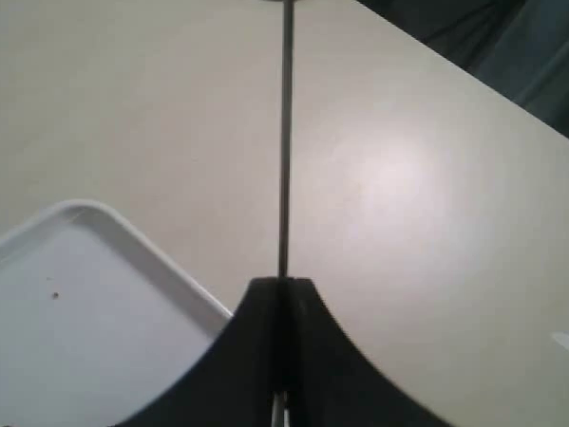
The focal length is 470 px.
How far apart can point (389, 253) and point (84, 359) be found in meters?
0.268

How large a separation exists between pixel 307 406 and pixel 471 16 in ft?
7.770

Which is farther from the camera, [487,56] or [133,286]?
[487,56]

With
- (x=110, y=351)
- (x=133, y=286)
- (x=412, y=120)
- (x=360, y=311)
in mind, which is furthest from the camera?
(x=412, y=120)

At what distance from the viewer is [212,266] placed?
14.15 inches

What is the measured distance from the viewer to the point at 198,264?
356 mm

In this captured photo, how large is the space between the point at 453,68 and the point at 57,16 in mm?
560

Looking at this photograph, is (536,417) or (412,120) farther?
(412,120)

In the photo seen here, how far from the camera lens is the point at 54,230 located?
1.074 feet

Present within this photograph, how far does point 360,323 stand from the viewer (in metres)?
0.379

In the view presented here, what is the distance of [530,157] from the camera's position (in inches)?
25.17

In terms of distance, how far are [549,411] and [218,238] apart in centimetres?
30.3

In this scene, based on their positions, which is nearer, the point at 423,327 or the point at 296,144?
the point at 423,327

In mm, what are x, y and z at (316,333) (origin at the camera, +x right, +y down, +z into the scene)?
(6, 23, 90)

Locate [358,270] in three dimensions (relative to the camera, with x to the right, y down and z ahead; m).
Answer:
(0.064, 0.050, 0.410)

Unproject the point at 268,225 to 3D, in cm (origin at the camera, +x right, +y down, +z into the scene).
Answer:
(-1.4, 1.0, 40.3)

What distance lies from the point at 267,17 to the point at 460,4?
2.380 meters

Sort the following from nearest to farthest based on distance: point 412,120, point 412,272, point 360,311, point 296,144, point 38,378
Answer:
point 38,378
point 360,311
point 412,272
point 296,144
point 412,120

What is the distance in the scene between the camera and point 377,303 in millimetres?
397

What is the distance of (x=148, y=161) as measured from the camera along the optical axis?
39.7cm

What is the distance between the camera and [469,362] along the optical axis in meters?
0.395

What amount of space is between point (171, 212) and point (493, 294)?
12.15 inches

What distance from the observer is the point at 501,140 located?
639mm
